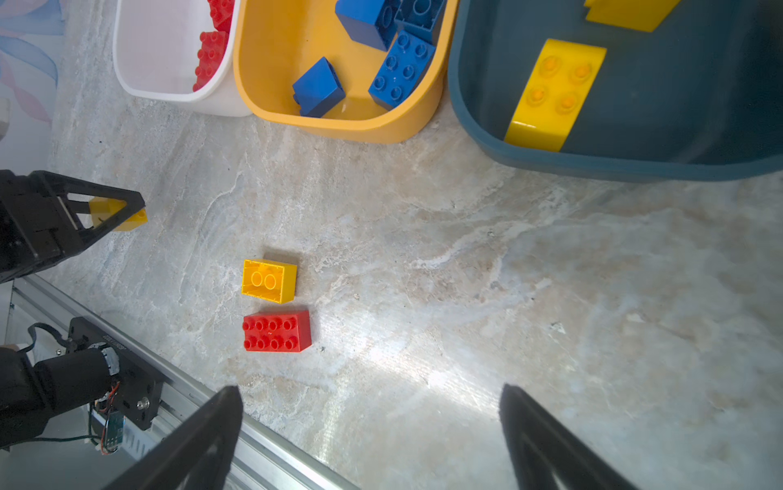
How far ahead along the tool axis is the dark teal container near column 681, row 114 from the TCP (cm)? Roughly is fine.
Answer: 12 cm
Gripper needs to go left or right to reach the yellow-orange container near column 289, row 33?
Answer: Left
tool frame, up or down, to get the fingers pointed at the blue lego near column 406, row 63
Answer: Up
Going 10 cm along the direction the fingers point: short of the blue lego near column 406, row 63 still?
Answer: Yes
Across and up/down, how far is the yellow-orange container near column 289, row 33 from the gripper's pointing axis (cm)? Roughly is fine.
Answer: Left 7 cm and up 14 cm
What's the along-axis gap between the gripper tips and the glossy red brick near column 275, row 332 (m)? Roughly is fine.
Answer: 0.13 m
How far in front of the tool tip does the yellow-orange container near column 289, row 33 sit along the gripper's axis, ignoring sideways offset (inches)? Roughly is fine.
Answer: 9 in
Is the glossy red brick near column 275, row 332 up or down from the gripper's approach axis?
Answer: Down
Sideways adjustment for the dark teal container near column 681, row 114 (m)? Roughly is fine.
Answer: Right 0.19 m
